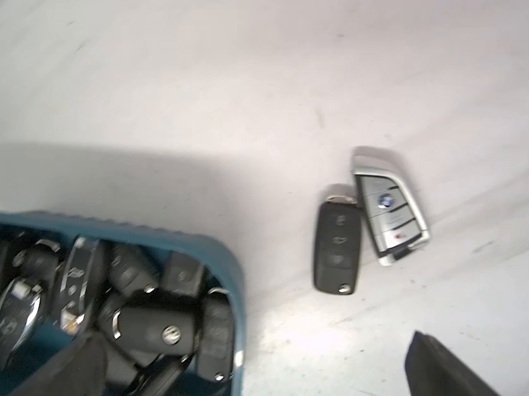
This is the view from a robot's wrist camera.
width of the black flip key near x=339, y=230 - 3.2 centimeters
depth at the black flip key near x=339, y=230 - 23.1 centimeters
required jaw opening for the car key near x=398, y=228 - 3.5 centimeters
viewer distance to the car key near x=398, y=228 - 22.6 centimeters
